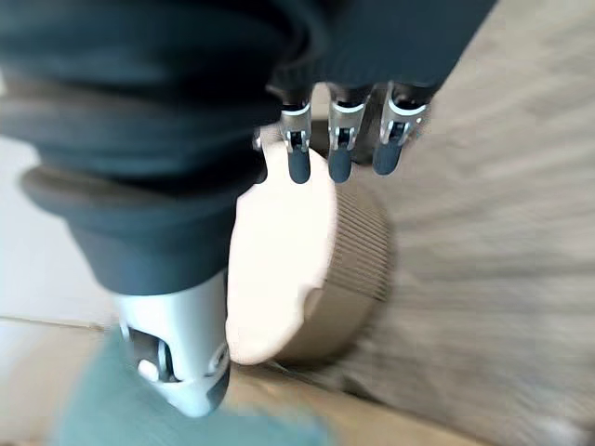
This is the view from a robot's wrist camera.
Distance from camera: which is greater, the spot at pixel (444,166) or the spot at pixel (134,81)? The spot at pixel (444,166).
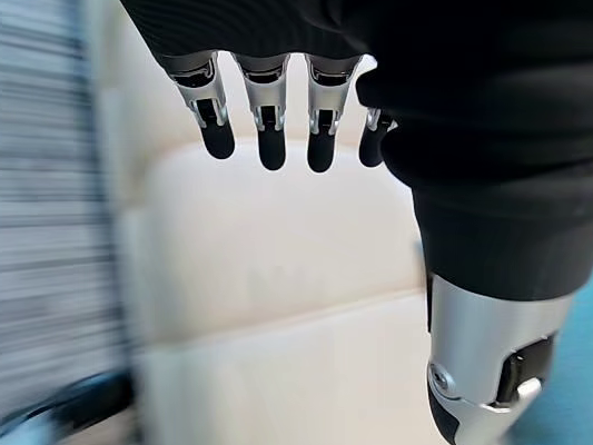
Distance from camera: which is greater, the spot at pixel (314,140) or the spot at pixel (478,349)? The spot at pixel (314,140).
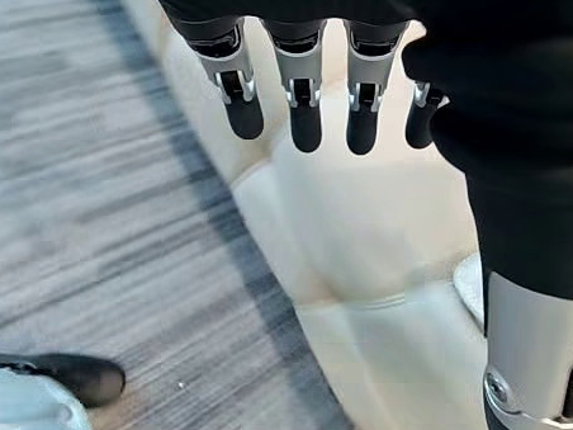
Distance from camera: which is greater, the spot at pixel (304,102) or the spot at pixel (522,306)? The spot at pixel (304,102).
